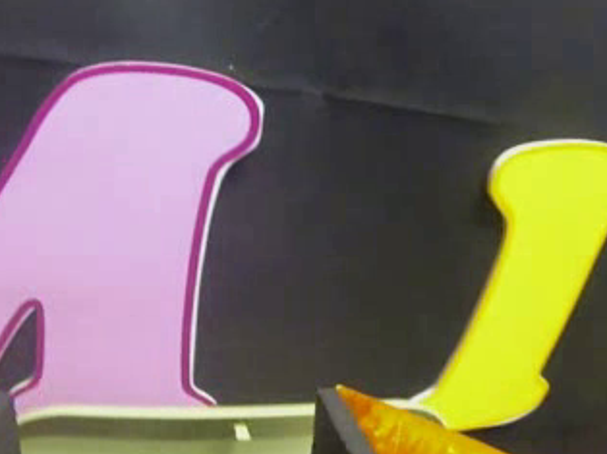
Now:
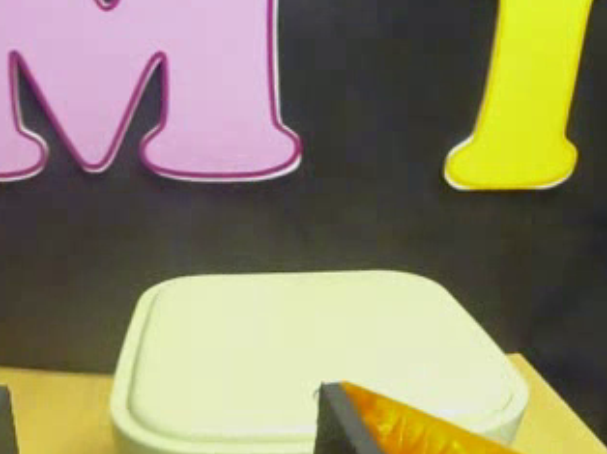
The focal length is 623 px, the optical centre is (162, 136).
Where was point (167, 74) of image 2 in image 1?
[42, 328]
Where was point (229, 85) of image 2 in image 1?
[126, 351]
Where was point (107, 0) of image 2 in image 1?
out of view
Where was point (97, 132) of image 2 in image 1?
out of view
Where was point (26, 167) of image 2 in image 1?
out of view
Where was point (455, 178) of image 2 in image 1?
hidden
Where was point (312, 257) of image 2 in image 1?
out of view
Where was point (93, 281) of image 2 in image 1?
out of view
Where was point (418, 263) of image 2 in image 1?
out of view
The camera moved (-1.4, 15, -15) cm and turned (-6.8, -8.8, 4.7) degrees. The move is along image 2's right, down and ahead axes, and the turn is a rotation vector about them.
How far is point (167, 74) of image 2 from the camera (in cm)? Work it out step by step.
Same point in image 1: (42, 328)
Lens distortion: too large to triangulate
Depth by eye ≈ 53.2 cm
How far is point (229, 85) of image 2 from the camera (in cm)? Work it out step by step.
Same point in image 1: (126, 351)
Lens distortion: too large to triangulate
Depth by eye ≈ 53.3 cm
